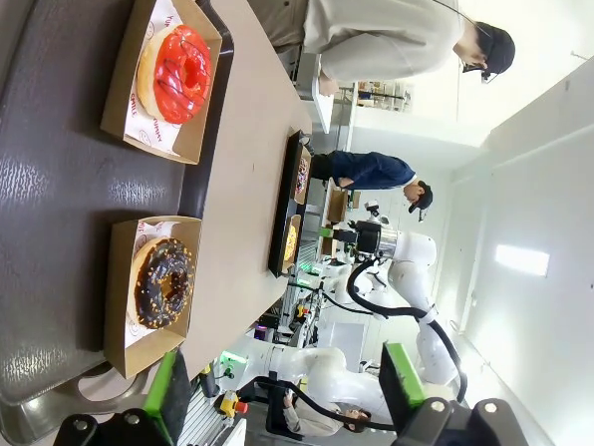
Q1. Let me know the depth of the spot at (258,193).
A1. 2.3ft.

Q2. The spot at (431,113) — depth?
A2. 15.0ft.

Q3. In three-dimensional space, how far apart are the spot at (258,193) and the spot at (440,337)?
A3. 2.1ft.

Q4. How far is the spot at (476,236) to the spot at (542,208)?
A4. 4.4ft.

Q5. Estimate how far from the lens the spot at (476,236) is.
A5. 12.8ft.

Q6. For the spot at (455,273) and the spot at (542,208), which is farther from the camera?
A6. The spot at (455,273).

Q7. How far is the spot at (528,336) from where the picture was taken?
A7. 7.9ft.

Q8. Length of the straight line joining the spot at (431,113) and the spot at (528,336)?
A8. 10.7ft.

